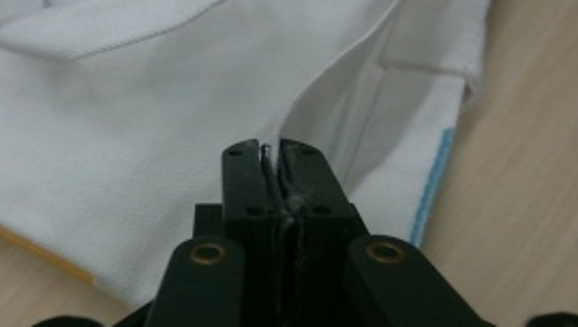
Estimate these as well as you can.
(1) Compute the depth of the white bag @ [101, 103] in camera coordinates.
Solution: 16.6 centimetres
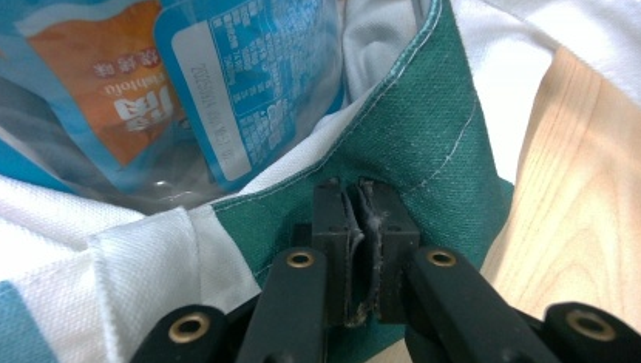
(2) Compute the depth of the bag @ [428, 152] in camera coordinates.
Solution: 9.9 centimetres
